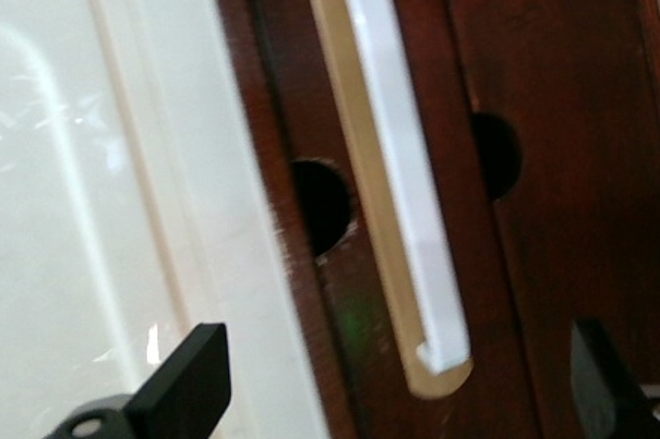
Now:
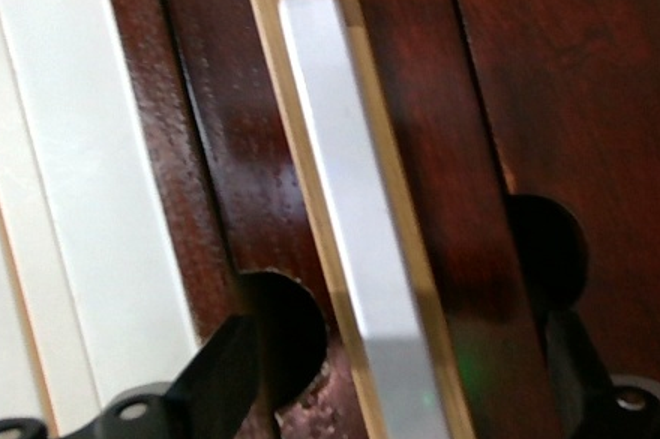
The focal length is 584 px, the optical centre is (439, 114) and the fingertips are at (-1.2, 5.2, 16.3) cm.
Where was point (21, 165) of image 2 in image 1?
[144, 80]
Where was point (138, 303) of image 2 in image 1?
[225, 179]
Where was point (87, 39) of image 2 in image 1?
out of view
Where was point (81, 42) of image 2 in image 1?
out of view
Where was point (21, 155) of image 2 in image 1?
[144, 73]
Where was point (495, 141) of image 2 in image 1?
[466, 76]
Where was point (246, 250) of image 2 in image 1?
[300, 145]
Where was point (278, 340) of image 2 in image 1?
[319, 207]
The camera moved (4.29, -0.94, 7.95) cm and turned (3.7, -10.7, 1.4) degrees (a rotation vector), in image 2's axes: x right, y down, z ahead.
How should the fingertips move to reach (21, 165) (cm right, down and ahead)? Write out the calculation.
In image 1: (144, 80)
Lens distortion: small
Corrected for the turn = (144, 80) rotated by (-3.7, 10.7, -1.4) degrees = (270, 124)
Disparity in x = 270 − 21 = 249 px
Pixels from centre = 270 − 439 = -169 px
Depth = (focal length × move right − pixels from centre × move ahead) ÷ disparity = (584 × 4.29 − (-169) × 7.95) ÷ 249 = (2505.36 − (-1343.55)) ÷ 249 = 3848.91 ÷ 249 = 15.5 cm
Right of the camera = (x − centre x) × depth ÷ focal length = (21 − 439) × 15.5 ÷ 584 = -11.1 cm
Down from the camera = (y − centre y) × depth ÷ focal length = (165 − 114) × 15.5 ÷ 584 = 1.4 cm
From the fingertips = (right, down, depth) − fingertips = (-11.1, 1.4, 15.5) − (-1.2, 5.2, 16.3) = (-9.9, -3.8, -0.8) cm
Is that point where the fingertips would close? no
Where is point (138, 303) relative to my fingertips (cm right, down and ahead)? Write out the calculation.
In image 1: (225, 179)
Lens distortion: small
Corrected for the turn = (225, 179) rotated by (-3.7, 10.7, -1.4) degrees = (343, 217)
Disparity in x = 343 − 138 = 205 px
Pixels from centre = 343 − 439 = -96 px
Depth = (focal length × move right − pixels from centre × move ahead) ÷ disparity = (584 × 4.29 − (-96) × 7.95) ÷ 205 = (2505.36 − (-763.2)) ÷ 205 = 3268.56 ÷ 205 = 15.9 cm
Right of the camera = (x − centre x) × depth ÷ focal length = (138 − 439) × 15.9 ÷ 584 = -8.2 cm
Down from the camera = (y − centre y) × depth ÷ focal length = (303 − 114) × 15.9 ÷ 584 = 5.1 cm
From the fingertips = (right, down, depth) − fingertips = (-8.2, 5.1, 15.9) − (-1.2, 5.2, 16.3) = (-7.0, -0.1, -0.4) cm
Is that point where the fingertips would close? no
